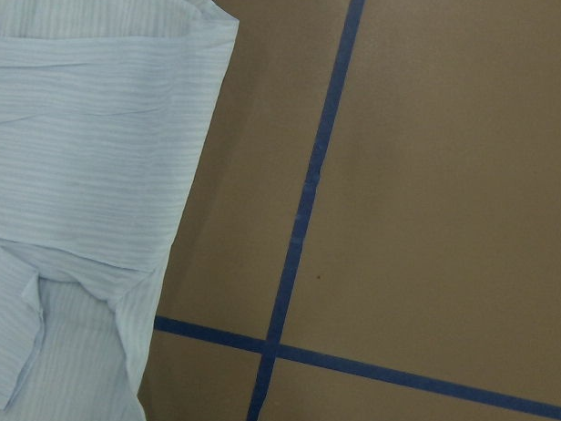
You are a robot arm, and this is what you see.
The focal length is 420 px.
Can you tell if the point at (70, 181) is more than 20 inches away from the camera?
No.
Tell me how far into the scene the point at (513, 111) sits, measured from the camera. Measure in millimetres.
Around 297 millimetres.
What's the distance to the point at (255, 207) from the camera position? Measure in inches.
Around 11.6 inches.
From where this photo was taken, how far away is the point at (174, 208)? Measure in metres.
Around 0.282 metres.
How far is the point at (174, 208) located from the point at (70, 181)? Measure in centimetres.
Around 7.5 centimetres.
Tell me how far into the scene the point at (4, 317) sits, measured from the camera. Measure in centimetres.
Around 28.8 centimetres.
